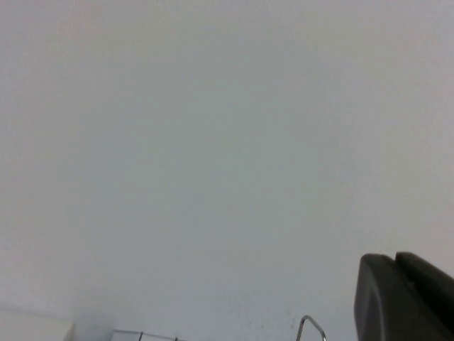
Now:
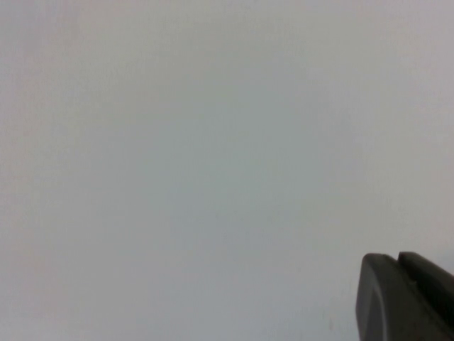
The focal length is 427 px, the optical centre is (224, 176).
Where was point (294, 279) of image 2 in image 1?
[268, 288]
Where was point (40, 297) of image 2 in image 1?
[29, 234]
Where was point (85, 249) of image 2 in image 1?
[87, 201]
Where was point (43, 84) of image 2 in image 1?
[104, 38]
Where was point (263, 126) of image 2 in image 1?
[283, 134]
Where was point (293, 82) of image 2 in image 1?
[320, 103]
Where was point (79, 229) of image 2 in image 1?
[88, 180]
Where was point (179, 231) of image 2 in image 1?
[178, 209]
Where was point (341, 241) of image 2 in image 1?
[322, 263]
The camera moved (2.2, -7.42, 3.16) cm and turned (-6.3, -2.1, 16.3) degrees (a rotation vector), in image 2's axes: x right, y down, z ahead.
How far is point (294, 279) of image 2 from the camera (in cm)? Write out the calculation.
In image 1: (268, 288)
Lens distortion: small
Without the rotation = (268, 288) rotated by (6.3, 2.1, -16.3) degrees = (305, 221)
Parallax in y = 221 - 279 = -58 px
Pixels from centre = 221 - 176 = 45 px
Depth = (focal length · move down - pixels from centre · move ahead) / parallax = (427 · (-7.42) - 45 · 3.16) / (-58) = (-3168.34 - 142.2) / (-58) = -3310.54 / (-58) = 57.1 cm
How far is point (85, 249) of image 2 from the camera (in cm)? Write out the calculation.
In image 1: (87, 201)
Lens distortion: small
Without the rotation = (87, 201) rotated by (6.3, 2.1, -16.3) degrees = (110, 189)
Parallax in y = 189 - 249 = -60 px
Pixels from centre = 189 - 176 = 13 px
Depth = (focal length · move down - pixels from centre · move ahead) / parallax = (427 · (-7.42) - 13 · 3.16) / (-60) = (-3168.34 - 41.08) / (-60) = -3209.42 / (-60) = 53.5 cm
